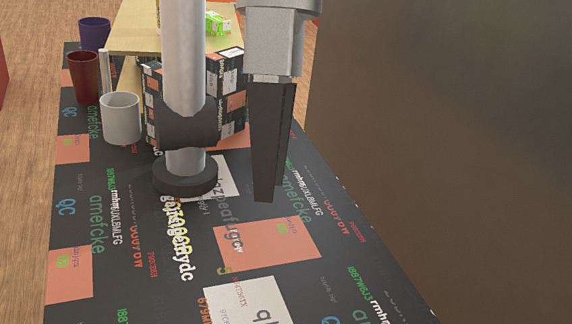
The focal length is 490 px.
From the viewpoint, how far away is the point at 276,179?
18.18 inches

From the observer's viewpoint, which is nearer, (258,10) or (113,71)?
(258,10)

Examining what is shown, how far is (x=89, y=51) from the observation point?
3.817 ft

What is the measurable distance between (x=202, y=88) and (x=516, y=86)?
0.582 meters

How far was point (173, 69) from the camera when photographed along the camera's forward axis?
810 millimetres

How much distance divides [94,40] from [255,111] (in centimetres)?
117.9

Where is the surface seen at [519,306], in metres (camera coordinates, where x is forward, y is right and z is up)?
(0.971, 0.460, -0.285)

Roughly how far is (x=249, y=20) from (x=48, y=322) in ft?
1.737

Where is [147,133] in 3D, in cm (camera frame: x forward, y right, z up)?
(105.4, -29.6, 6.0)

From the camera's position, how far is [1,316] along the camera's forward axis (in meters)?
1.618

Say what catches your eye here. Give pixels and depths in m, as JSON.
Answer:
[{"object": "mug", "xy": [121, 119], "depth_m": 1.014}, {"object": "box", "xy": [227, 88], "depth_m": 1.048}, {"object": "cup", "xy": [84, 75], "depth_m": 1.131}]

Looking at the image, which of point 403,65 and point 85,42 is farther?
point 85,42

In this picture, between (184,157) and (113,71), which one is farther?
(113,71)

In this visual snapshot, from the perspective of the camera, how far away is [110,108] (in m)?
1.000

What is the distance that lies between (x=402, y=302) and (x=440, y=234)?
47.4 centimetres

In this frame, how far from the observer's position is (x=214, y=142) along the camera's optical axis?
0.887 meters

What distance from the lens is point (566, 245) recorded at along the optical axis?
2.803 feet

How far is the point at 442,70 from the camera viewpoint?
112.5cm
